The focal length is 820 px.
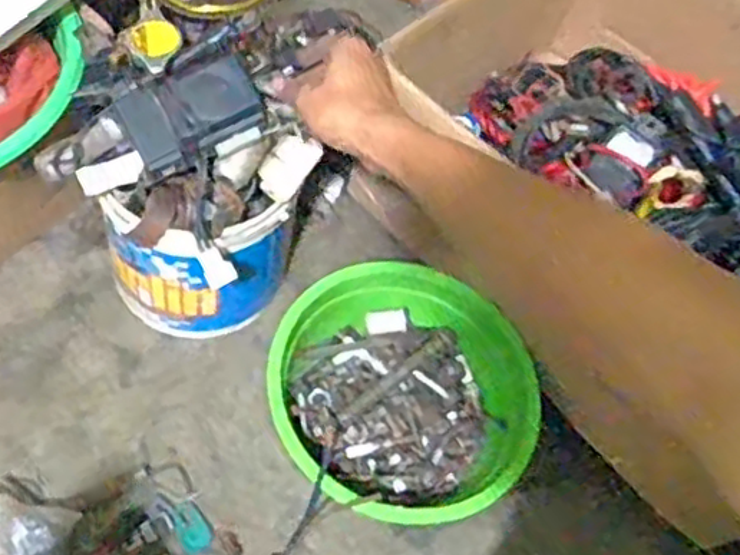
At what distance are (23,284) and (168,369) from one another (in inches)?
6.82

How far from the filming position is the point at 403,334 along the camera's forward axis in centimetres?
79.7

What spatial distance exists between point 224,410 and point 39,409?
6.76 inches

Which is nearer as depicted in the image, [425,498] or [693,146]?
[425,498]

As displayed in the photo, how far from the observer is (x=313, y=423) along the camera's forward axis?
736mm

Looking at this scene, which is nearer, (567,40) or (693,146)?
(693,146)

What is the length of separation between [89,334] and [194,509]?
0.636ft

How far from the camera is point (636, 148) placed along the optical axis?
0.738 metres

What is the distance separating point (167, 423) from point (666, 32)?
0.654 metres

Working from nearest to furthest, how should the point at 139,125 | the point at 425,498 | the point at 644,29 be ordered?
the point at 139,125 → the point at 425,498 → the point at 644,29

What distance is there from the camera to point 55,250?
2.629 ft

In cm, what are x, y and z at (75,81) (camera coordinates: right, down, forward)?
(-24.6, -16.4, 64.6)

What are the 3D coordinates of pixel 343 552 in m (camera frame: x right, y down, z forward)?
(-0.027, 0.228, 0.727)

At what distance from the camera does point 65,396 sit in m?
0.751

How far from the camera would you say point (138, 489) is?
2.354 ft

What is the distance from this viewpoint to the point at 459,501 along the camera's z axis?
0.718 m

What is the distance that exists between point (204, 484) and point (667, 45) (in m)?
0.659

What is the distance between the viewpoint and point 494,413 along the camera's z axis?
0.768 metres

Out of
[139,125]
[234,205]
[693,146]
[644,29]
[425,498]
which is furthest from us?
[644,29]

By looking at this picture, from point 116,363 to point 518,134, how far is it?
0.454 metres

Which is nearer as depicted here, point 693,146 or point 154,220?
point 154,220

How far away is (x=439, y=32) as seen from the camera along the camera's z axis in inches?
40.22

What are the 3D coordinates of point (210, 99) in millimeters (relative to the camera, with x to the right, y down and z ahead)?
(-119, -132, 589)
